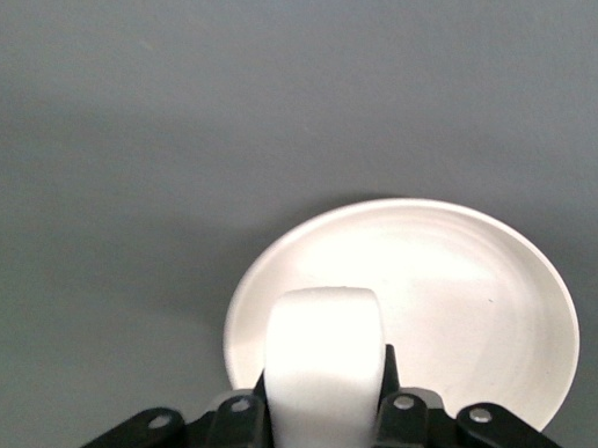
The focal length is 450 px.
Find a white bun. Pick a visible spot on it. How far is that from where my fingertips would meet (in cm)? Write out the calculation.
Where the fingertips would meet: pixel (334, 389), depth ≈ 16.4 cm
White bun: pixel (323, 382), depth ≈ 12.3 cm
Ahead = object depth − fingertip depth = 12.3 − 16.4 = -4.1 cm
Right of the fingertips ≈ 0.0 cm
Down from the fingertips ≈ -1.8 cm
Distance = √(ahead² + right² + down²) = √((-4.1)² + 0.0² + (-1.8)²) = 4.5 cm
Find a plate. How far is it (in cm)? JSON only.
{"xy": [464, 308], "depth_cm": 27.3}
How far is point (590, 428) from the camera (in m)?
0.309
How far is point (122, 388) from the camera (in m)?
0.303
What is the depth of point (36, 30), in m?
0.221
